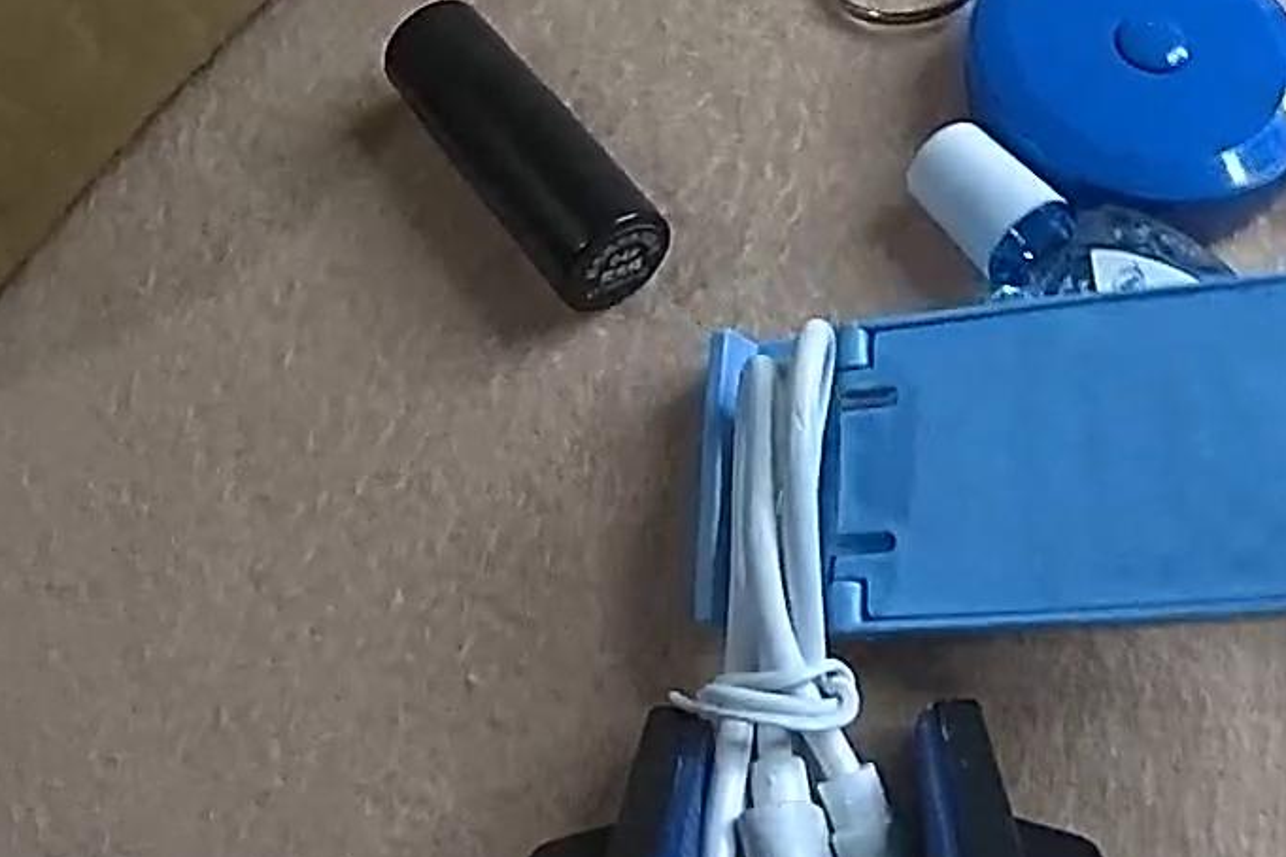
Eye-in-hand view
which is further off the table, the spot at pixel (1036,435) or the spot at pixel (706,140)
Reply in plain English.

It's the spot at pixel (1036,435).

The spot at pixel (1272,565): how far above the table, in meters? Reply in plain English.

It's 0.024 m up.

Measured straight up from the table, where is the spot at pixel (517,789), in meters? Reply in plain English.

Its height is 0.000 m.

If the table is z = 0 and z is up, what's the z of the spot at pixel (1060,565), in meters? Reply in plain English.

It's 0.019 m up.

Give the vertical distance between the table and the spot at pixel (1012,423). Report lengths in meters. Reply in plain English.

It's 0.021 m up.

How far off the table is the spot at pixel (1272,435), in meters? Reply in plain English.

Its height is 0.027 m.

